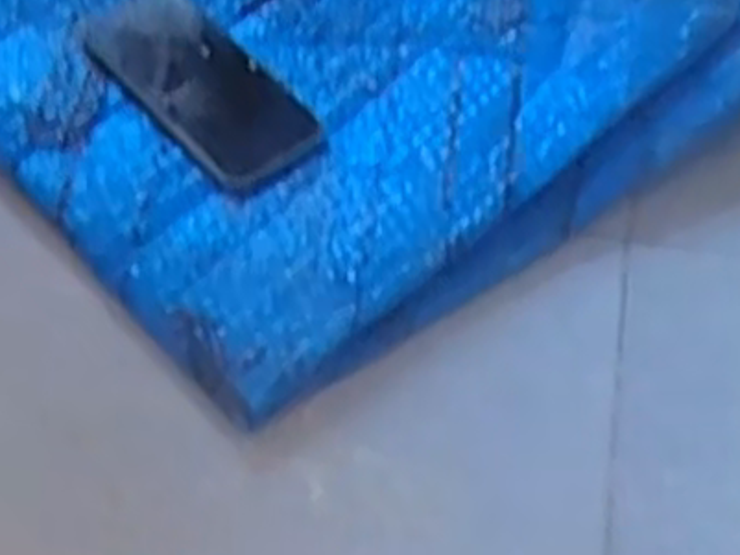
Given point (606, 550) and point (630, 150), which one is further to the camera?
point (630, 150)

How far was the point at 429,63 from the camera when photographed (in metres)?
0.877

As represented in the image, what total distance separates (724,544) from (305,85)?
14.86 inches

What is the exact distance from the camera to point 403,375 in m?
0.750

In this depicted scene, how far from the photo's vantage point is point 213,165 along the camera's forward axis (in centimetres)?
82.1

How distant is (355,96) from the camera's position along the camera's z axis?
87.6 cm

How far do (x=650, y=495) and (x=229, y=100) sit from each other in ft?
1.135

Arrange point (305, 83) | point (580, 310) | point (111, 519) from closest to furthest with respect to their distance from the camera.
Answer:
point (111, 519) < point (580, 310) < point (305, 83)

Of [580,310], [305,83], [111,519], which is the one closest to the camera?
[111,519]

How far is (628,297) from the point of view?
808 mm

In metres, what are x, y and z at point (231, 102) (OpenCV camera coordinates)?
(-0.087, -0.110, 0.847)

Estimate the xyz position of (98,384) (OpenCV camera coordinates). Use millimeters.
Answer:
(-147, 58, 727)

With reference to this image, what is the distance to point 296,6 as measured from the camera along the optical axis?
90.4 centimetres

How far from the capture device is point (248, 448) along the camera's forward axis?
71.7 centimetres

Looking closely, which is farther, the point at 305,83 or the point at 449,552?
the point at 305,83

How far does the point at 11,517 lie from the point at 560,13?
474 mm

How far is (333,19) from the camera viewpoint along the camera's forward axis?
0.906 m

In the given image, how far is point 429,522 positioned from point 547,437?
0.083 meters

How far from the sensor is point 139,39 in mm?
864

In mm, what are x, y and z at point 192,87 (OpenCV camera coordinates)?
(-112, -120, 848)

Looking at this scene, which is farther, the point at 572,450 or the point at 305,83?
the point at 305,83

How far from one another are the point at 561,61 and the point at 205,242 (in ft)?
0.862

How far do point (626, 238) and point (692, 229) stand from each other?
4.3 centimetres
